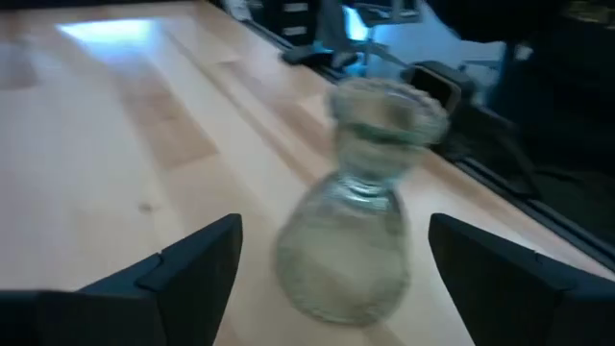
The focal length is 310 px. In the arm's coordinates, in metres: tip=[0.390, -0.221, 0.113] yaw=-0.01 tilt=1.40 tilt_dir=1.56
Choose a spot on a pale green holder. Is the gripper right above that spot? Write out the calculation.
Pale green holder: at (357, 208)
Spot straight below the gripper: (333, 330)
Gap right in the image ≈ 0.010 m
Gap up in the image ≈ 0.019 m
Image right, in the arm's axes = (cos(yaw), sin(yaw)) = (cos(-0.01), sin(-0.01)) = (1.000, -0.010)
Image up, in the arm's axes = (-sin(yaw), cos(yaw)) = (0.010, 1.000)
Move = gap right × image right + gap up × image up = 0.010 × (1.000, -0.010) + 0.019 × (0.010, 1.000) = (0.010, 0.019) m
New position = tip + move = (0.390, -0.221) + (0.010, 0.019) = (0.400, -0.202) m
Distance to move = √(0.010² + 0.019²) = 0.021 m
Lined up (within 0.02 m)? 0.021 ≥ 0.02, so no
